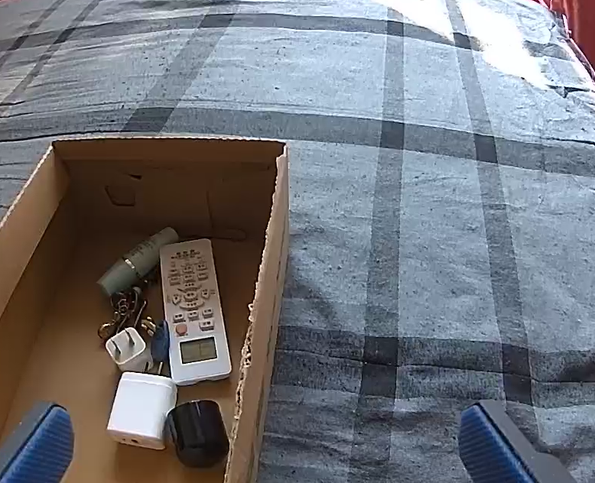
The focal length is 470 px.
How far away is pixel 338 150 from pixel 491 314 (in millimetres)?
252

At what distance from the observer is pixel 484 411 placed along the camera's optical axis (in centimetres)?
10.5

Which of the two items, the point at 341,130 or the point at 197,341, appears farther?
the point at 341,130

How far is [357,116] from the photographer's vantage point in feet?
1.879

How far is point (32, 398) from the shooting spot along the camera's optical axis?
33.0 centimetres

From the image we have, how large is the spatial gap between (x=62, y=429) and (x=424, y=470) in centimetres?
27.6

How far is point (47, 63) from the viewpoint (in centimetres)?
71.7

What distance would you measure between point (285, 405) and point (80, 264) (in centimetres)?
24.2

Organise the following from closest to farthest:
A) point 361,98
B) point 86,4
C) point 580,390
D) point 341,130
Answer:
point 580,390
point 341,130
point 361,98
point 86,4

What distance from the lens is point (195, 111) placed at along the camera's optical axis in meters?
0.587

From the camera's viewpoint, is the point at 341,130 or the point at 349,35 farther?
the point at 349,35

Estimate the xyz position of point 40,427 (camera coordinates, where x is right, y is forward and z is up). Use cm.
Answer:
(-5.9, 9.0, -4.2)

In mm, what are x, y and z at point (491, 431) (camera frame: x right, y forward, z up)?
(46, 98, -44)

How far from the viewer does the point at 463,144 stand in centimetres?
53.9

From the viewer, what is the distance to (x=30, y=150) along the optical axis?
22.07 inches

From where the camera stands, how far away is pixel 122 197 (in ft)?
1.399

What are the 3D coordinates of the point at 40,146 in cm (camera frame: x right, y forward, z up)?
(-34.7, 56.5, 13.5)

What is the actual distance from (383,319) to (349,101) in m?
0.325

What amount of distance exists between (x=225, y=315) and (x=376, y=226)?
17.0cm

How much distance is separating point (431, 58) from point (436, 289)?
43.5 cm

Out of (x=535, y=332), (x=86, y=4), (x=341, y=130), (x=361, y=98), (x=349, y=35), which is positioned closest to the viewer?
(x=535, y=332)

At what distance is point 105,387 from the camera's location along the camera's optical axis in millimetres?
342

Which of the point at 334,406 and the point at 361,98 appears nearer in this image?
the point at 334,406
